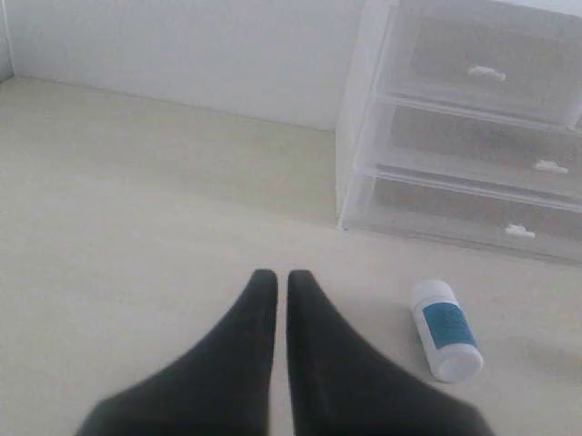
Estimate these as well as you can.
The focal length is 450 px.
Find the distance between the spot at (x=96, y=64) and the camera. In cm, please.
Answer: 66.6
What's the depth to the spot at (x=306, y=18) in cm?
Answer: 60.0
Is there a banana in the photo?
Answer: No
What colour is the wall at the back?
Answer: White
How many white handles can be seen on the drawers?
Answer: Three
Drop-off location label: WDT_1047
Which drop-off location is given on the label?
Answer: WDT_1047
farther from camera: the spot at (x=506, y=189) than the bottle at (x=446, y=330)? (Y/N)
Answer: Y
